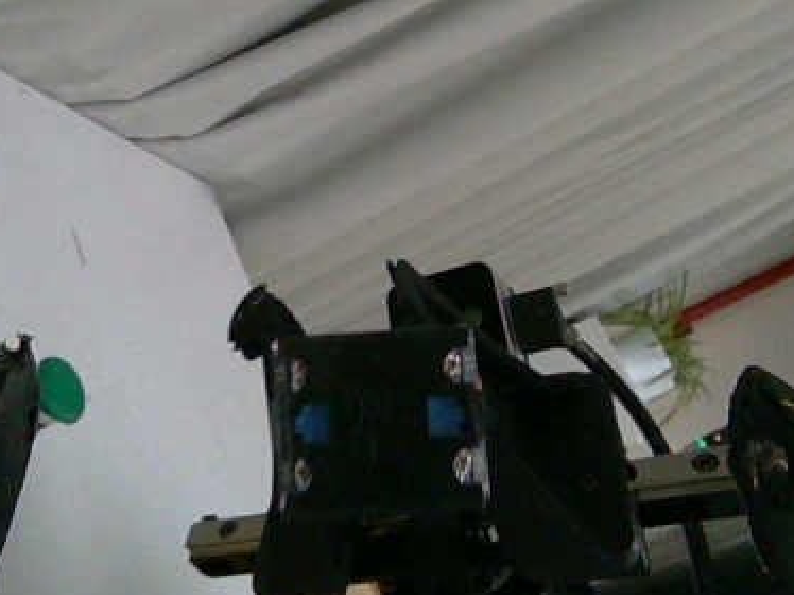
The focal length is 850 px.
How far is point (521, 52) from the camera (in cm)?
100.4
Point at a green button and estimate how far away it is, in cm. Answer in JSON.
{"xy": [62, 385], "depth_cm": 46.1}
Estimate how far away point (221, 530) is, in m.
0.216
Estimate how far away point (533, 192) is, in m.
1.343
